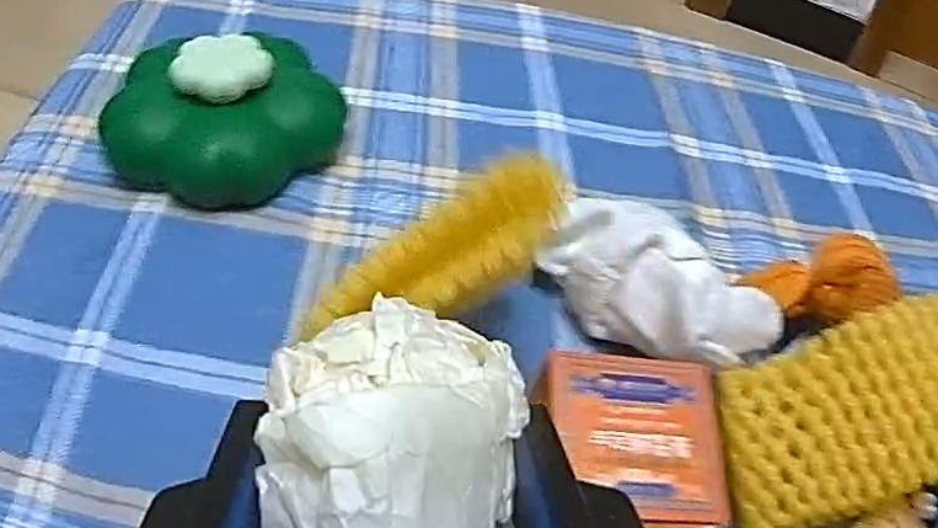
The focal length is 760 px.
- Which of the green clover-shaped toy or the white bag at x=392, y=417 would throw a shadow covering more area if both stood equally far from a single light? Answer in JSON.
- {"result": "the green clover-shaped toy"}
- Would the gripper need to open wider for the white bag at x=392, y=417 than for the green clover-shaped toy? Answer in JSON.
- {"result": "no"}
